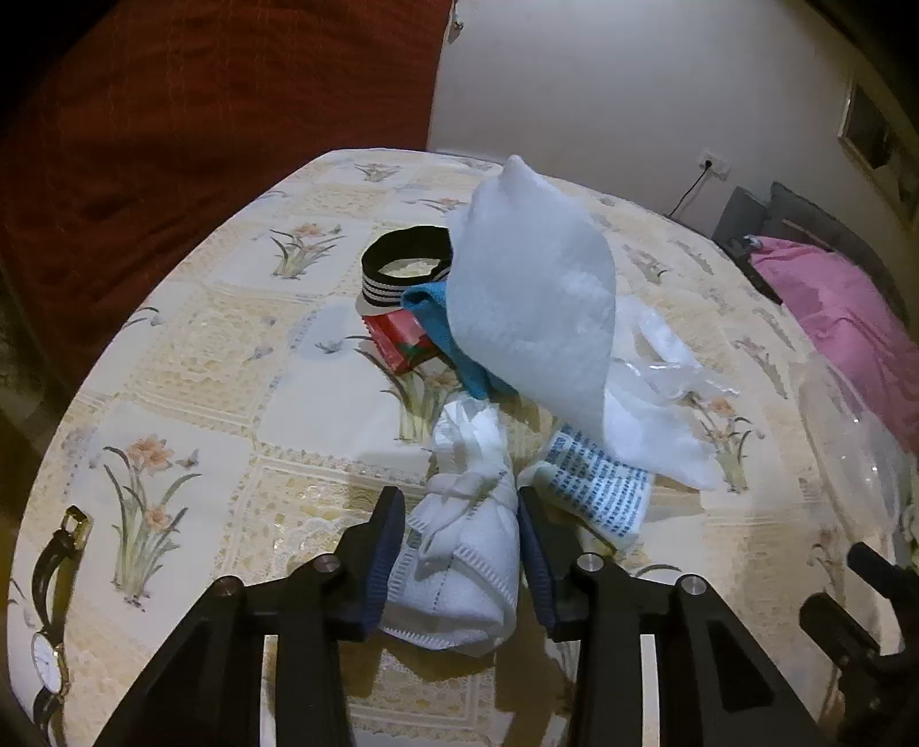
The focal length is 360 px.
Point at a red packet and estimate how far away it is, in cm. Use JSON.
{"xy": [403, 343], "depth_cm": 16.4}
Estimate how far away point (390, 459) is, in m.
0.139
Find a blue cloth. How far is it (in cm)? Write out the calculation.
Position in the image: (425, 299)
Opposite edges: (418, 285), (487, 395)
Size in pixels = sqrt((487 - 418)**2 + (395 - 285)**2) = 130 px
Physical size ~ 5.2 cm
Distance from the camera = focal length * physical size / size in pixels = 360 * 5.2 / 130 = 14.4 cm
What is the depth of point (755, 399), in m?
0.214
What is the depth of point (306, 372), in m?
0.157
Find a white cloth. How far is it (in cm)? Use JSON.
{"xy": [454, 577], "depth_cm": 9.1}
